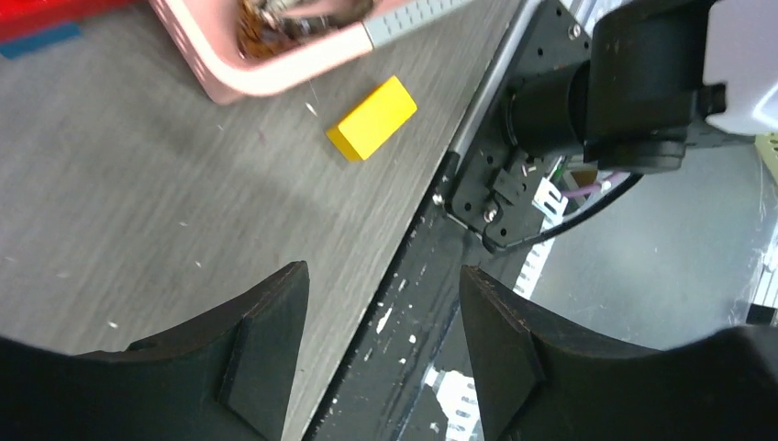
Operator: Sideways bump of the blue block at 20,46 with the gripper: leading edge is left or right, camera view?
Robot: Left.
Operator: To get the blue block at 20,46 farther from the gripper, should someone slide it left or right in the camera image?
Robot: Left.
